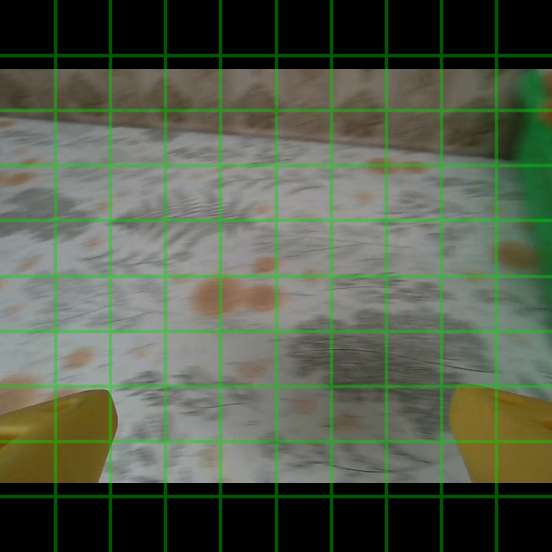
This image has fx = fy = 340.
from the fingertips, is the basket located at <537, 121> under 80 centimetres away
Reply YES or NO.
YES.
